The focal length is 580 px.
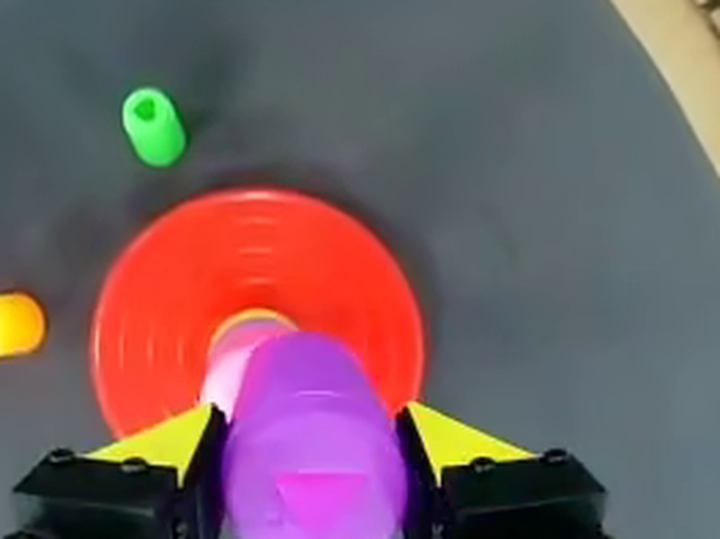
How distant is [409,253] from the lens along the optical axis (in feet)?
1.047

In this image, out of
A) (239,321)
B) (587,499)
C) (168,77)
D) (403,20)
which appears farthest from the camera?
(403,20)

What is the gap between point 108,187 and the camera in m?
0.291

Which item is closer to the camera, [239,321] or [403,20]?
[239,321]

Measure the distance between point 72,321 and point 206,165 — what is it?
0.371 ft

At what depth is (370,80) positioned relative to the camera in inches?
12.62

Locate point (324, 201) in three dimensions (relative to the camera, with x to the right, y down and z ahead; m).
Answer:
(-0.019, -0.037, 0.312)

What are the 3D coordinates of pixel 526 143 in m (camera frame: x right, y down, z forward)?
(0.102, -0.075, 0.336)

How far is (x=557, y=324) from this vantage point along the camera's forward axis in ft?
1.093

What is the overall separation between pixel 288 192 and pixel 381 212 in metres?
0.052

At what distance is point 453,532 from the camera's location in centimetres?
7.8

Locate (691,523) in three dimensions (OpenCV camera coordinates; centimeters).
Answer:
(24.3, 19.4, 34.6)

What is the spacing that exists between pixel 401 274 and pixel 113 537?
23.3 centimetres

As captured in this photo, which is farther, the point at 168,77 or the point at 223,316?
the point at 168,77

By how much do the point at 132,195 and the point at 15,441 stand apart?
0.516 feet

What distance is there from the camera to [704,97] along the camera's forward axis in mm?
1257

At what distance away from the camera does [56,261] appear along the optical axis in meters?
0.284

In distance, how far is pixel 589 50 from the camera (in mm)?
349

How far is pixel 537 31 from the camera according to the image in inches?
13.50

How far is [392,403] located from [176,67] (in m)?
0.218

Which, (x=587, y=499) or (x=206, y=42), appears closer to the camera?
(x=587, y=499)

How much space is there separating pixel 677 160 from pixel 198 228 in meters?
0.318

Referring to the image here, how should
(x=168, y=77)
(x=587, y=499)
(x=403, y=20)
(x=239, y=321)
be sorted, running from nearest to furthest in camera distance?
(x=587, y=499)
(x=239, y=321)
(x=168, y=77)
(x=403, y=20)
